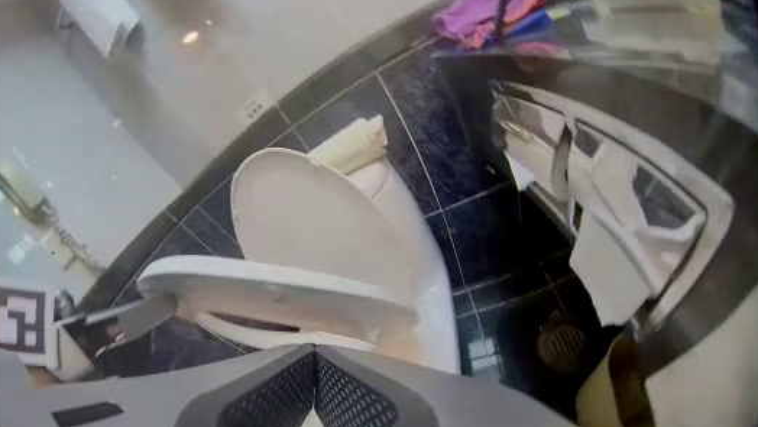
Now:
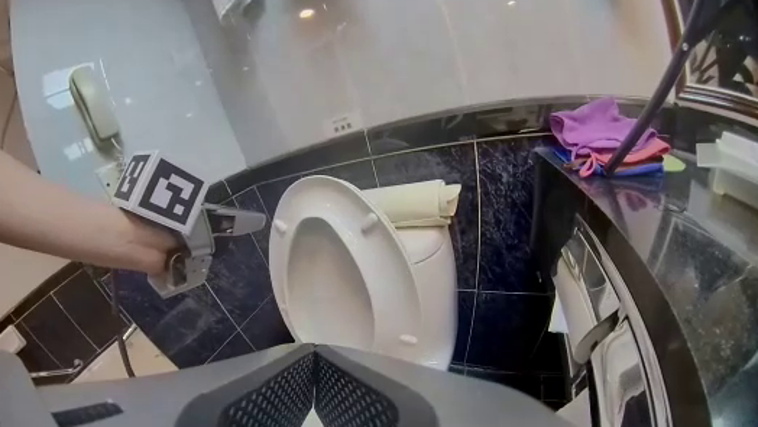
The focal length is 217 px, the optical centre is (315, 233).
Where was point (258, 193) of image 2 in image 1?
[203, 210]
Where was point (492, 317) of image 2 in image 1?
[469, 229]
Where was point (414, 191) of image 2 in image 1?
[343, 137]
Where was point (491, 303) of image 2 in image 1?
[461, 216]
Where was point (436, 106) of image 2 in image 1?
[329, 56]
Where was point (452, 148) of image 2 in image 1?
[359, 87]
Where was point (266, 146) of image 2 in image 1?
[193, 162]
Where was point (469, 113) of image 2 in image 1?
[361, 49]
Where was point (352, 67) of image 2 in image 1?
[242, 53]
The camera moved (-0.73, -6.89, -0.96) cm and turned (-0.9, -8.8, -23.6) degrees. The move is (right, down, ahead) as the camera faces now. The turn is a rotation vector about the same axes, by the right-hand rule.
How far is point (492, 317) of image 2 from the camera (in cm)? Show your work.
Same point in image 1: (469, 229)
Lens distortion: too large to triangulate
Estimated depth ≈ 52.6 cm
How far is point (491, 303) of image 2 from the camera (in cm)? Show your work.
Same point in image 1: (461, 216)
Lens distortion: too large to triangulate
Estimated depth ≈ 50.9 cm
